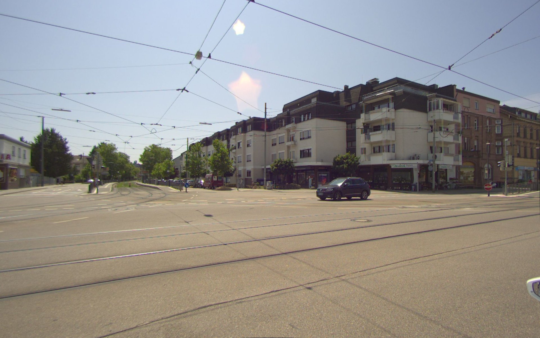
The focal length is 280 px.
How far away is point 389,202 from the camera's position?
15419mm

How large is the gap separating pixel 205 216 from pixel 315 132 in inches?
1299

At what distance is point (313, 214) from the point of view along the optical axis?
35.7ft

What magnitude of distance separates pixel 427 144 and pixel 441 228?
115 feet

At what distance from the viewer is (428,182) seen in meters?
37.5

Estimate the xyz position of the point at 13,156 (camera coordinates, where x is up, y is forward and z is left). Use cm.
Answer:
(206, 4073, 3800)

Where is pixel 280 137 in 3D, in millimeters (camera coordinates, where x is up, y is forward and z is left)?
(5600, 48443, -1434)

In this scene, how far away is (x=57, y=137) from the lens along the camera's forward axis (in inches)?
3018

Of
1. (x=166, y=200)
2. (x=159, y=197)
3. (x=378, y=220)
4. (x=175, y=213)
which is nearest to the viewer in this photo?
(x=378, y=220)

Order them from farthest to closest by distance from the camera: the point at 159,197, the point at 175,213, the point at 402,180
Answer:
the point at 402,180, the point at 159,197, the point at 175,213

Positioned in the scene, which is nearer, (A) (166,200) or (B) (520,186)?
(A) (166,200)

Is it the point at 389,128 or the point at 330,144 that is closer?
the point at 389,128

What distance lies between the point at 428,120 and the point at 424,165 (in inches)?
236

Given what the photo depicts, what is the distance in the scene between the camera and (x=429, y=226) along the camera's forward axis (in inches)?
328

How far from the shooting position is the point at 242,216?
10.1m

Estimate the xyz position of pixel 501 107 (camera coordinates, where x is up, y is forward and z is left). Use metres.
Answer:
(11.85, 53.56, -44.36)

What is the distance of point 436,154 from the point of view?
3659 cm

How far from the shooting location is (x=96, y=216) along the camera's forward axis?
1010 centimetres

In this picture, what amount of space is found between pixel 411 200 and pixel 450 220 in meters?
7.65

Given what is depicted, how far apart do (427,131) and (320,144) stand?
14525mm

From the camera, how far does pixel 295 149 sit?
45207 millimetres

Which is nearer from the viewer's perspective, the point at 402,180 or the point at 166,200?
the point at 166,200

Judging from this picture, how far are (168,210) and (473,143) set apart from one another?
1984 inches
